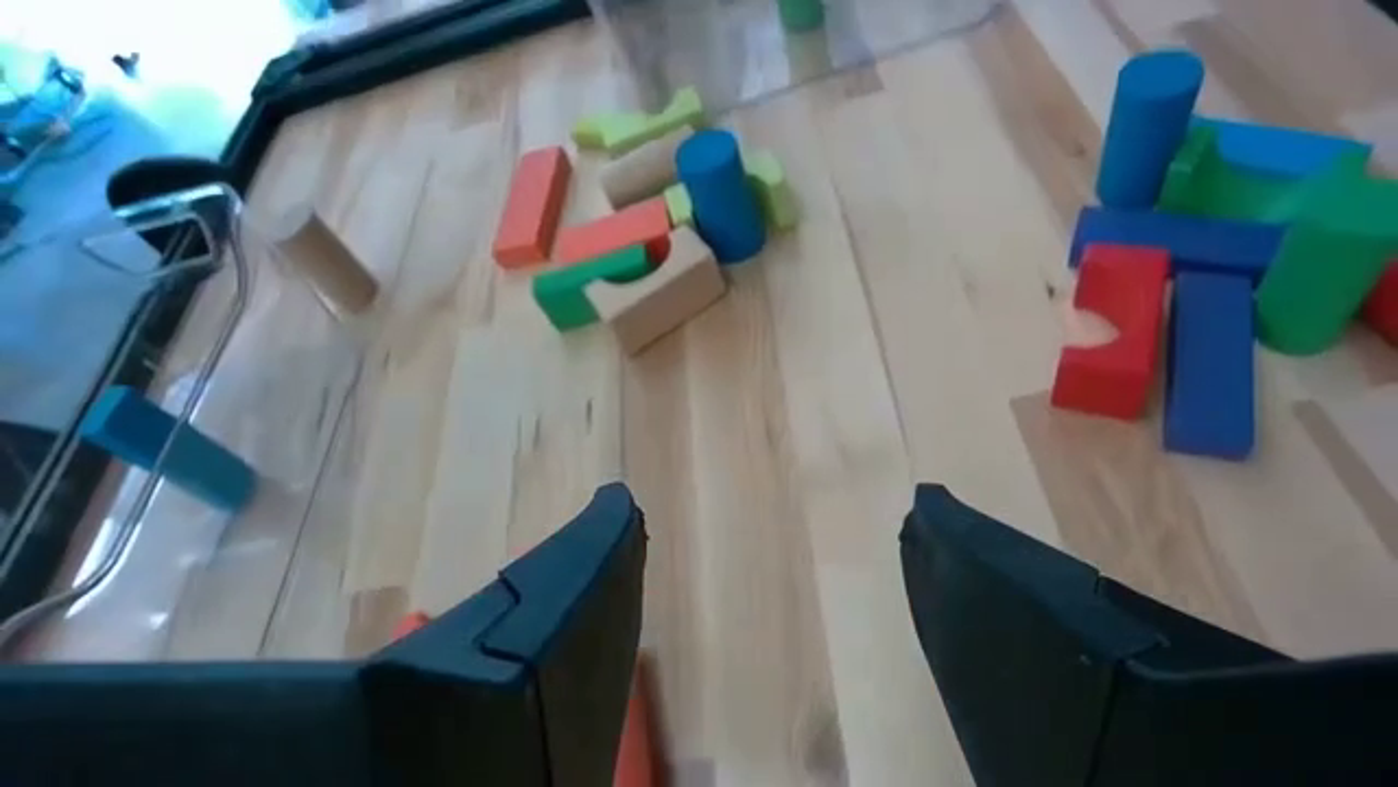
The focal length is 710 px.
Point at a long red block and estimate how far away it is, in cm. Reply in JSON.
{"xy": [1104, 372], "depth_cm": 25.0}
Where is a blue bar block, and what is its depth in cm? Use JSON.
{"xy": [127, 427], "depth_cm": 31.3}
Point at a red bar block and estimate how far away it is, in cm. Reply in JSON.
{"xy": [638, 226], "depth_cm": 36.0}
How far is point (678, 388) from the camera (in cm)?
33.2
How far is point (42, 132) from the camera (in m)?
3.20
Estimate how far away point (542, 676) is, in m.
0.06
